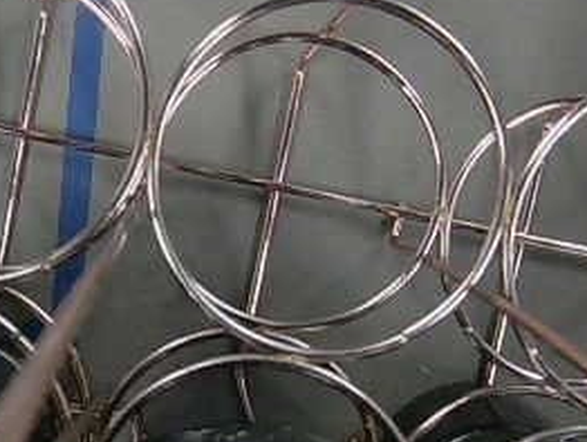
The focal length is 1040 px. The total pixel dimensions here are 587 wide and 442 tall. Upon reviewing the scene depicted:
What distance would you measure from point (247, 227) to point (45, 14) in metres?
0.098

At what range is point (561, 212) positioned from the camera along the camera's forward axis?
0.373m

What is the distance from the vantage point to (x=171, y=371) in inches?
13.84

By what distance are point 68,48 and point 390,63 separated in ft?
0.360

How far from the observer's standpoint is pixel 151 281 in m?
0.356

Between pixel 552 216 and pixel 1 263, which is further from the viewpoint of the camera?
pixel 552 216

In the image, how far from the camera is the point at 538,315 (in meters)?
0.371

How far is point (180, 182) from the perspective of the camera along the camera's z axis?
35.7 centimetres

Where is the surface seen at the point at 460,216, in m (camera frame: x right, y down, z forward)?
(0.058, -0.001, 0.367)

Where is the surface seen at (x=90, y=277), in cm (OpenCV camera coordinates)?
(-6.5, 1.8, 32.8)

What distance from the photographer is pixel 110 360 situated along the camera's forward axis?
35.4cm

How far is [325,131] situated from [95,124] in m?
0.079

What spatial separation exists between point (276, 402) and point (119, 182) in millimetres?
93

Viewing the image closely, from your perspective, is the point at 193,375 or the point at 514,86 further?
the point at 514,86

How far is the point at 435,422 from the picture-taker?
0.332m

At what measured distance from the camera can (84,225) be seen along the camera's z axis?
353 millimetres

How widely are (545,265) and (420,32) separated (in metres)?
0.093

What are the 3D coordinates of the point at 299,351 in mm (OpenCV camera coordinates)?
(2, 42, 336)

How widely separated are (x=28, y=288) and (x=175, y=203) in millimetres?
58

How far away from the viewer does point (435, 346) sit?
1.202 feet
